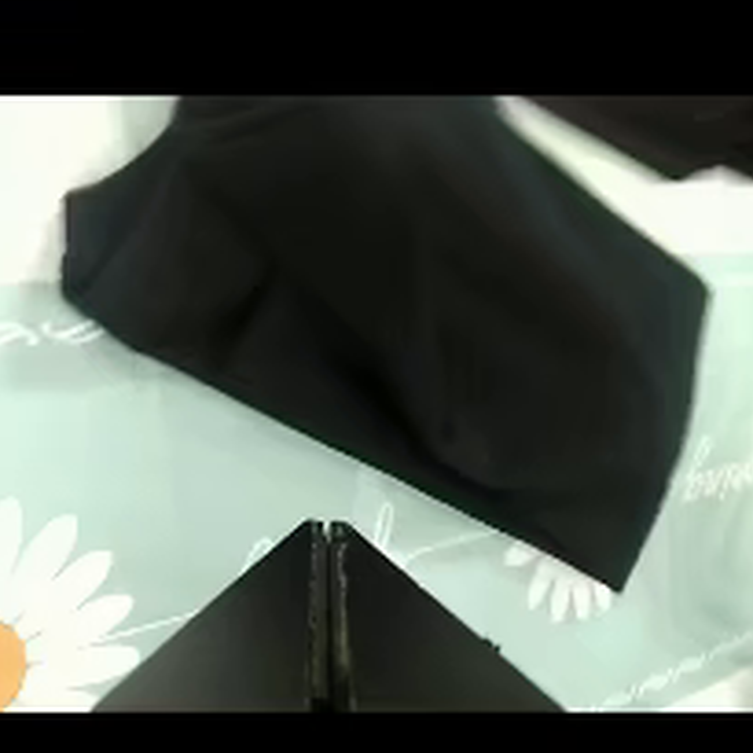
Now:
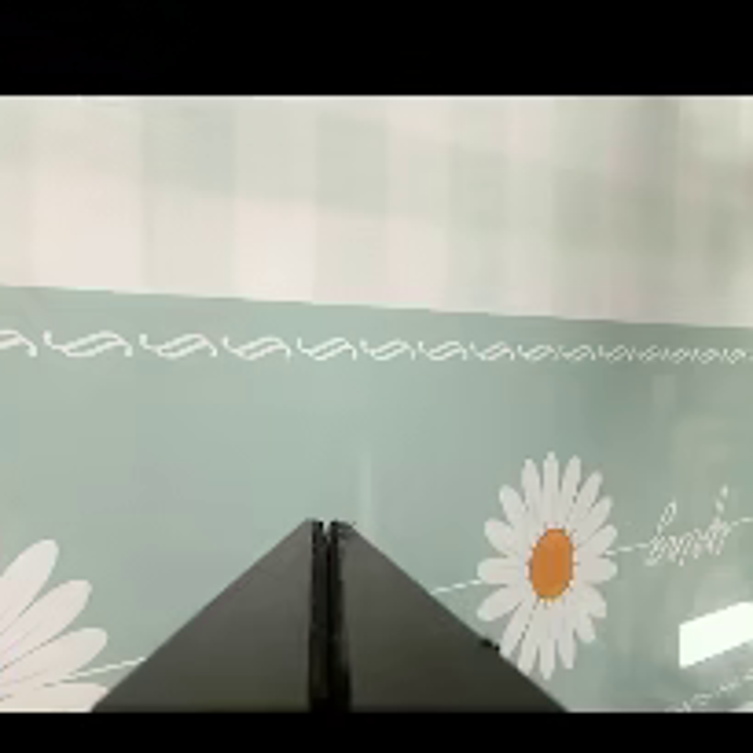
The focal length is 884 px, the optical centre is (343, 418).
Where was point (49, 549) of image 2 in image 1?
[70, 522]
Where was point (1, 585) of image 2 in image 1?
[28, 558]
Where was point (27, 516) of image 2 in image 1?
[46, 492]
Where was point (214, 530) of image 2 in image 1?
[229, 495]
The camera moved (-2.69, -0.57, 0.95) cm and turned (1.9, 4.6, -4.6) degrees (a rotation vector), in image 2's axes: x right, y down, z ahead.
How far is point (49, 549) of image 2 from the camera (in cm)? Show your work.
Same point in image 1: (70, 522)
Lens distortion: small
Without the rotation = (70, 522) rotated by (-1.9, -4.6, 4.6) degrees = (-20, 529)
Parallax in x = -20 - 49 = -69 px
Pixels from centre = -20 - 343 = -363 px
Depth = (focal length · move right - pixels from centre · move ahead) / parallax = (884 · (-2.69) - (-363) · 0.95) / (-69) = (-2377.96 - (-344.85)) / (-69) = -2033.11 / (-69) = 29.5 cm
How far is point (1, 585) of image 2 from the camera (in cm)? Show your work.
Same point in image 1: (28, 558)
Lens distortion: small
Without the rotation = (28, 558) rotated by (-1.9, -4.6, 4.6) degrees = (-68, 564)
Parallax in x = -68 - 1 = -69 px
Pixels from centre = -68 - 343 = -411 px
Depth = (focal length · move right - pixels from centre · move ahead) / parallax = (884 · (-2.69) - (-411) · 0.95) / (-69) = (-2377.96 - (-390.45)) / (-69) = -1987.51 / (-69) = 28.8 cm
